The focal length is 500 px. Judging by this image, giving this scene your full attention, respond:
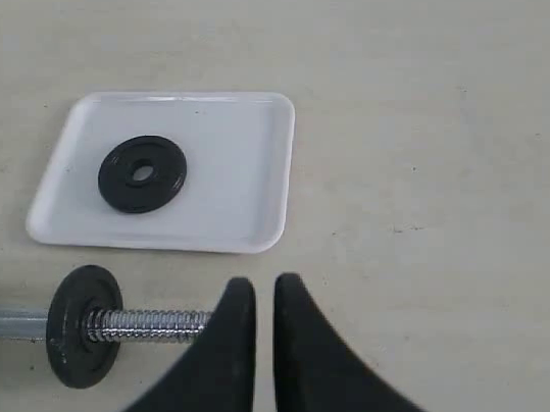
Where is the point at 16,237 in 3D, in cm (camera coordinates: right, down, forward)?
(-26.0, 3.1, 50.6)

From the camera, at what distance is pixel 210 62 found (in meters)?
0.597

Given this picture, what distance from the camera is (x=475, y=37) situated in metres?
0.566

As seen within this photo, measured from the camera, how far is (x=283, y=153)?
510mm

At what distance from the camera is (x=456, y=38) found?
56.8cm

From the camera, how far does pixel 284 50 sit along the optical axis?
593 millimetres

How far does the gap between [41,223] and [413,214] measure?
36.4 cm

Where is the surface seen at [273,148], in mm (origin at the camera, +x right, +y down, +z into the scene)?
(-1, -60, 519)

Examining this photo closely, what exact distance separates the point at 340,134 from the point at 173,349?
264 mm

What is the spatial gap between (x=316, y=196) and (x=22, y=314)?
10.73 inches

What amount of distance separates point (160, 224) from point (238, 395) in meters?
0.433

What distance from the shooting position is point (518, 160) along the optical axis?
0.481 metres

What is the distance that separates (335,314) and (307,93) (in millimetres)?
250

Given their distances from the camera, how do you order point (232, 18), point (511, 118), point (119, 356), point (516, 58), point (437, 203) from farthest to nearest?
point (232, 18), point (516, 58), point (511, 118), point (437, 203), point (119, 356)

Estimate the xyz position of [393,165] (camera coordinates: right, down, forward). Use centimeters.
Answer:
(11.6, -4.0, 49.4)

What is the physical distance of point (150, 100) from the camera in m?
0.574

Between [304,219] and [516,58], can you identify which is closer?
[304,219]

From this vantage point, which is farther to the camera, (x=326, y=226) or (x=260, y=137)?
(x=260, y=137)

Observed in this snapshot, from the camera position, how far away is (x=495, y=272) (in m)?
0.430

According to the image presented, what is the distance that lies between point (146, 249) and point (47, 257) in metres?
0.099

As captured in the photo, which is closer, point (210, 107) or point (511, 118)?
point (511, 118)

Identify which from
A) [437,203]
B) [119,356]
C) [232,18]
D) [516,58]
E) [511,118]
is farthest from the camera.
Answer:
[232,18]

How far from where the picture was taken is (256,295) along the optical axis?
0.106 m
